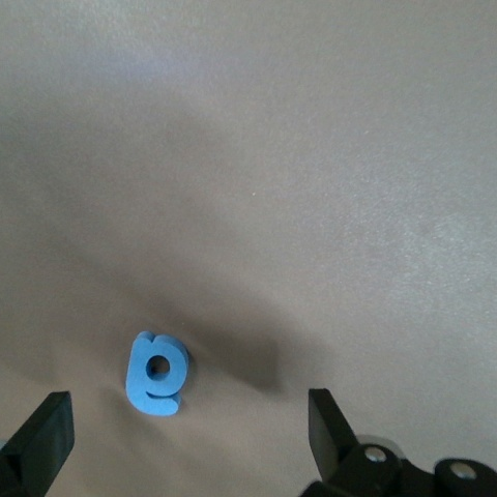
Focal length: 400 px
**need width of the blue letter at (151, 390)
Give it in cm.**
around 2.3cm

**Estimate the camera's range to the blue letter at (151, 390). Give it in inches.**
around 6.4in

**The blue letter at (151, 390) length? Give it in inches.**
around 1.3in

